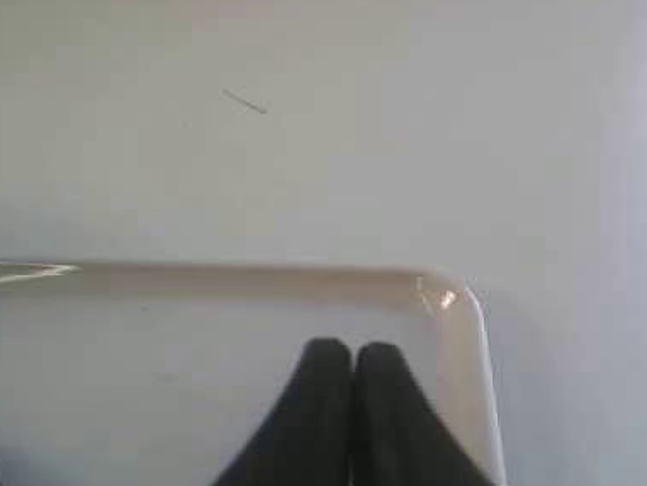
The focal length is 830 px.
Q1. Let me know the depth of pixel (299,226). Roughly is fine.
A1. 0.39 m

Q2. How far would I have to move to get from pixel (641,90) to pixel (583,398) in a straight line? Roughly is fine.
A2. 0.24 m

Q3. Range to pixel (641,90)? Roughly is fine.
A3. 0.47 m

